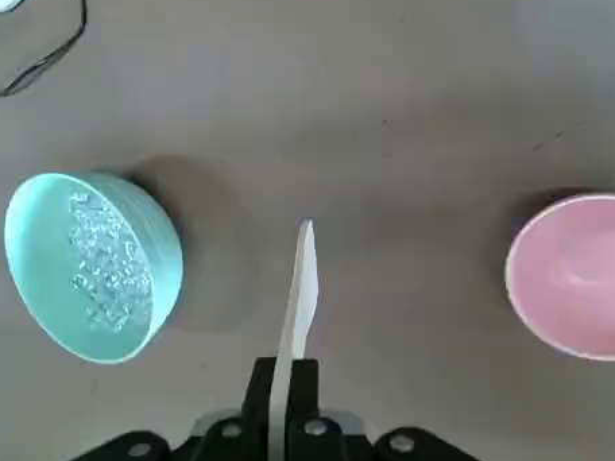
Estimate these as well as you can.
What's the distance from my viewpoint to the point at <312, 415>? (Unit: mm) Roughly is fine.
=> 117 millimetres
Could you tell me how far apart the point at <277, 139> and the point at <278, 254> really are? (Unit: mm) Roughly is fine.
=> 115 millimetres
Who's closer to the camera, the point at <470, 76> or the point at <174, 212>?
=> the point at <470, 76>
